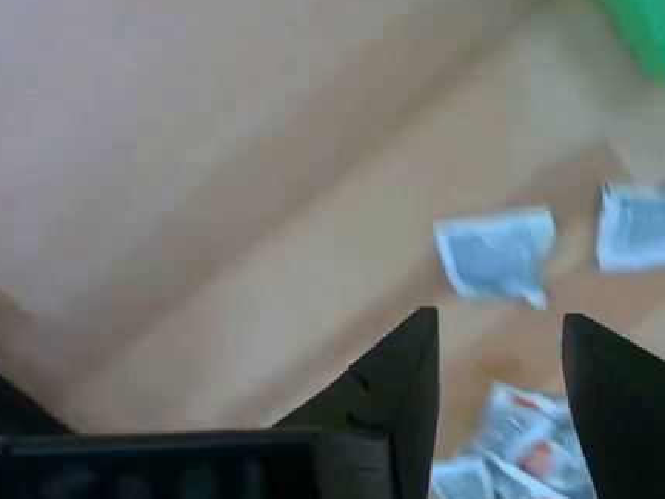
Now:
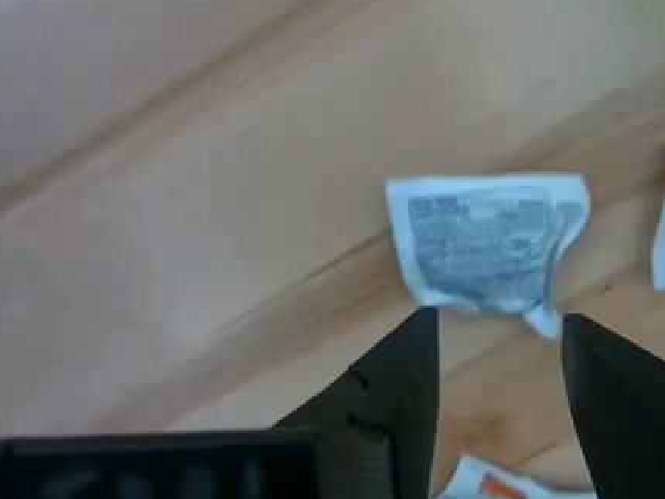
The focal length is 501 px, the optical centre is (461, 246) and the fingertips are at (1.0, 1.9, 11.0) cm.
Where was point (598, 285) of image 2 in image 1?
[566, 272]
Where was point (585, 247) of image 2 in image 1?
[554, 250]
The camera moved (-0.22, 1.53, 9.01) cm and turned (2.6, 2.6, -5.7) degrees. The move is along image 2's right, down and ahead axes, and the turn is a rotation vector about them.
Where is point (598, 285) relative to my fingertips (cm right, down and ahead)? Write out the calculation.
Match in image 1: (566, 272)
Lens distortion: small
Without the rotation = (566, 272) rotated by (-2.6, -2.6, 5.7) degrees = (539, 304)
Disparity in x = 539 - 598 = -59 px
Pixels from centre = 539 - 461 = 78 px
Depth = (focal length * move right - pixels from centre * move ahead) / disparity = (501 * (-0.22) - 78 * 9.01) / (-59) = (-110.22 - 702.78) / (-59) = -813 / (-59) = 13.8 cm
Right of the camera = (x - centre x) * depth / focal length = (598 - 461) * 13.8 / 501 = 3.8 cm
Down from the camera = (y - centre y) * depth / focal length = (285 - 246) * 13.8 / 501 = 1.1 cm
From the fingertips = (right, down, depth) - fingertips = (3.8, 1.1, 13.8) - (1.0, 1.9, 11.0) = (2.8, -0.8, 2.8) cm
Between the fingers? no
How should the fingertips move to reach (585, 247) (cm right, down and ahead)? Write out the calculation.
Match in image 1: (554, 250)
Lens distortion: small
Without the rotation = (554, 250) rotated by (-2.6, -2.6, 5.7) degrees = (529, 281)
Disparity in x = 529 - 585 = -56 px
Pixels from centre = 529 - 461 = 68 px
Depth = (focal length * move right - pixels from centre * move ahead) / disparity = (501 * (-0.22) - 68 * 9.01) / (-56) = (-110.22 - 612.68) / (-56) = -722.9 / (-56) = 12.9 cm
Right of the camera = (x - centre x) * depth / focal length = (585 - 461) * 12.9 / 501 = 3.2 cm
Down from the camera = (y - centre y) * depth / focal length = (247 - 246) * 12.9 / 501 = 0.0 cm
From the fingertips = (right, down, depth) - fingertips = (3.2, 0.0, 12.9) - (1.0, 1.9, 11.0) = (2.2, -1.9, 1.9) cm
Between the fingers? no
